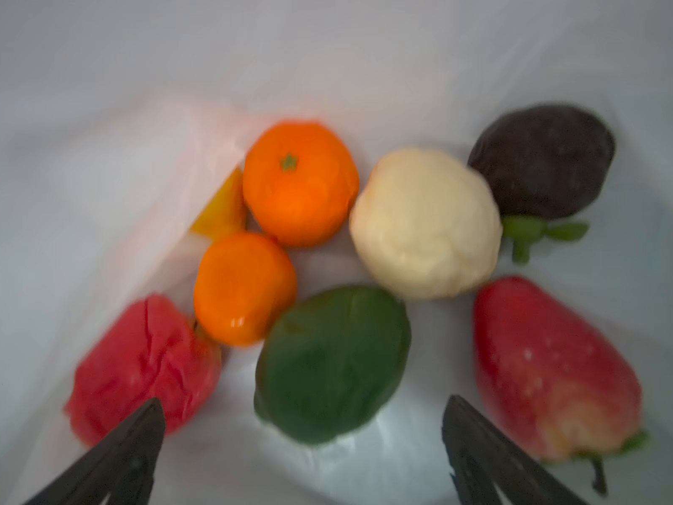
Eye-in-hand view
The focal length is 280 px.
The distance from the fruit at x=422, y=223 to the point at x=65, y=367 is 10.2 inches.
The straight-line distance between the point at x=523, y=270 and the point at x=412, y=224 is 3.7 inches.
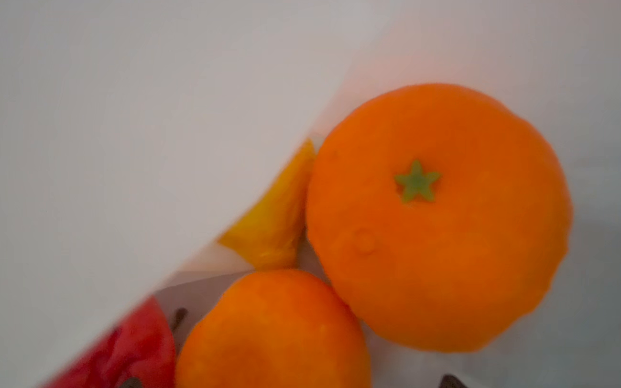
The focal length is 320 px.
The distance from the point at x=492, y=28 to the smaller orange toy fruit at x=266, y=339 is 5.8 inches.
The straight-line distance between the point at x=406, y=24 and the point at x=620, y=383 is 5.8 inches.
